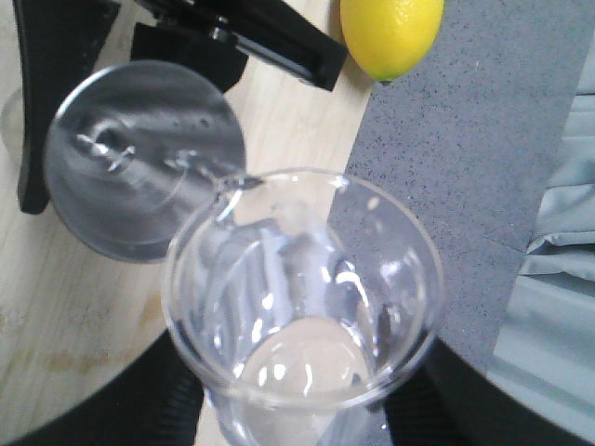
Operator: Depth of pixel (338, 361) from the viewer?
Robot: ~11.5 centimeters
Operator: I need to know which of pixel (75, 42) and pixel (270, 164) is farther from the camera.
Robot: pixel (270, 164)
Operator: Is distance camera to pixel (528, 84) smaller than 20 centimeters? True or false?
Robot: false
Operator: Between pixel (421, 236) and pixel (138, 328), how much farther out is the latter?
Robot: ~14.1 centimeters
